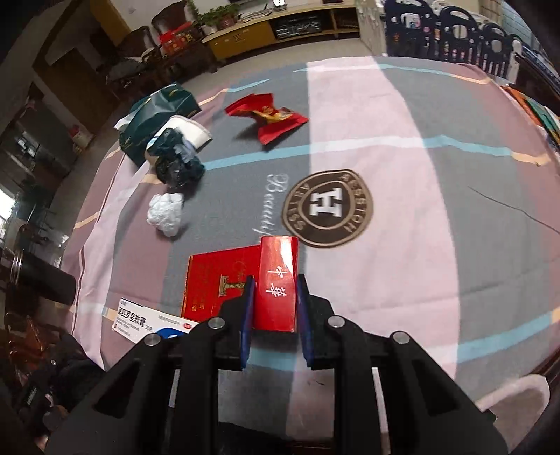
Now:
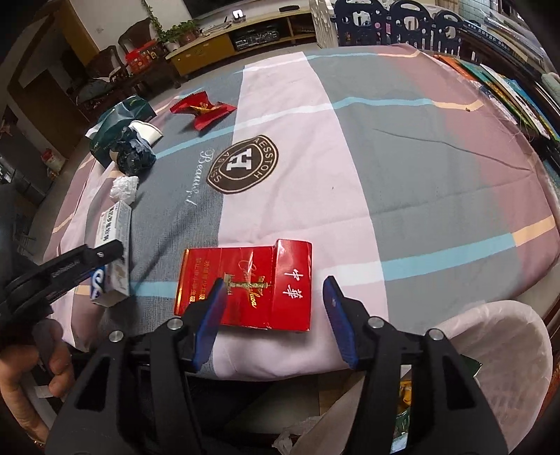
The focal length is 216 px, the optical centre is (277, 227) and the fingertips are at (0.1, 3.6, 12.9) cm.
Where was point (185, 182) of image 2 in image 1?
[251, 216]
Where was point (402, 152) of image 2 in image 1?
[490, 220]
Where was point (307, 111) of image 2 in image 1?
[398, 144]
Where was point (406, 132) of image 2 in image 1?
[493, 193]
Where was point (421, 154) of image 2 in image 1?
[504, 223]
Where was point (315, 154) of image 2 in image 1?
[413, 210]
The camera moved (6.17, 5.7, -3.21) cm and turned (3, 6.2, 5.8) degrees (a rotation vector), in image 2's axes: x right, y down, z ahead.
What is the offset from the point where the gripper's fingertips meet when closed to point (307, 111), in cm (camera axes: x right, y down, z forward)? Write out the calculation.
In image 1: (398, 144)
Lens distortion: too large to triangulate
Estimated depth ≈ 24.4 cm
Right of the camera ≈ 3.7 cm
Down from the camera ≈ -14.8 cm
From the fingertips = (right, down, depth) - fingertips = (3.7, -14.8, 24.4) - (0.1, 3.6, 12.9) = (3.6, -18.4, 11.5) cm
Would closing now pinch that exact spot? no
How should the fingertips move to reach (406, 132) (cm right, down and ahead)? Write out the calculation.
In image 1: (493, 193)
Lens distortion: large, but it has little effect on this depth
Corrected for the turn = (493, 193) rotated by (-3, -6.2, -5.8) degrees = (446, 189)
Shift in y = 189 - 132 = 57 px
Pixels from centre = 189 - 227 = -38 px
Depth = (focal length × move down - pixels from centre × move ahead) / shift = (216 × 5.7 - (-38) × (-3.21)) / 57 = (1231.2 - 121.98) / 57 = 1109.22 / 57 = 19.5 cm
Right of the camera ≈ 14.6 cm
Down from the camera ≈ -10.8 cm
From the fingertips = (right, down, depth) - fingertips = (14.6, -10.8, 19.5) - (0.1, 3.6, 12.9) = (14.5, -14.4, 6.6) cm
Would closing now pinch that exact spot? no
